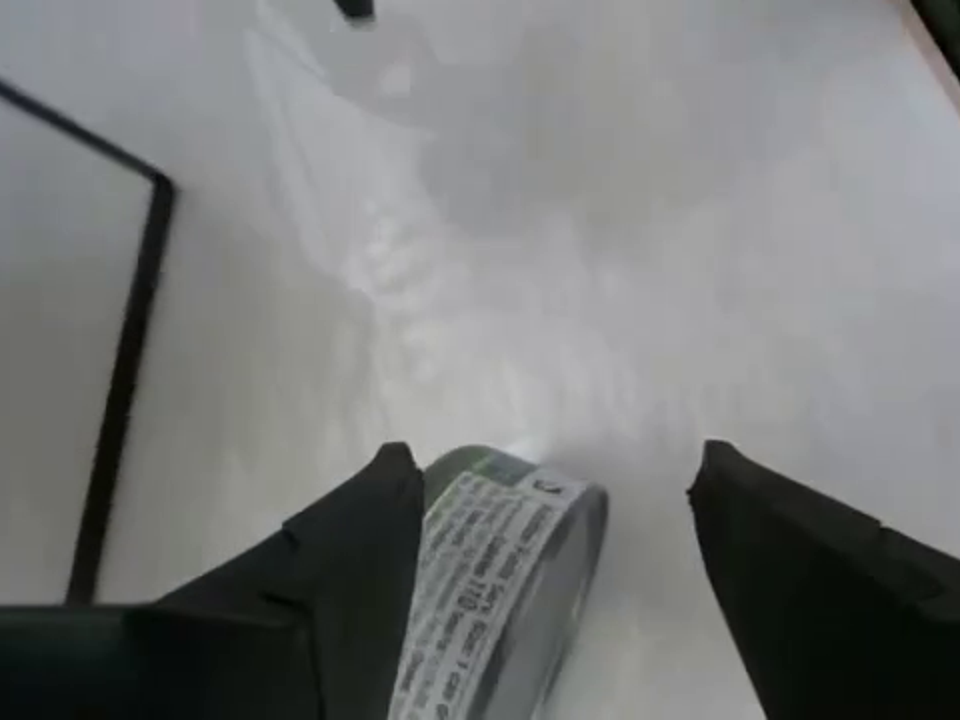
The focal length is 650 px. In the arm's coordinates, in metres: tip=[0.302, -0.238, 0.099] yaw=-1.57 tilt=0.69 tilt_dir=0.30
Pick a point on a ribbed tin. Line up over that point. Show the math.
Ribbed tin: pixel (495, 581)
Going straight down, the gripper lands at: (600, 518)
Error right in the image ≈ -0.018 m
Error up in the image ≈ -0.017 m
Image right, in the arm's axes = (cos(yaw), sin(yaw)) = (cos(-1.57), sin(-1.57)) = (0.001, -1.000)
Image up, in the arm's axes = (-sin(yaw), cos(yaw)) = (1.000, 0.001)
Move = error right × image right + error up × image up = -0.018 × (0.001, -1.000) + (-0.017) × (1.000, 0.001) = (-0.017, 0.018) m
Target = tip + move = (0.302, -0.238) + (-0.017, 0.018) = (0.285, -0.220) m
Distance to move = √((-0.017)² + 0.018²) = 0.025 m
Lined up already (within 0.02 m)? 0.025 ≥ 0.02, so no
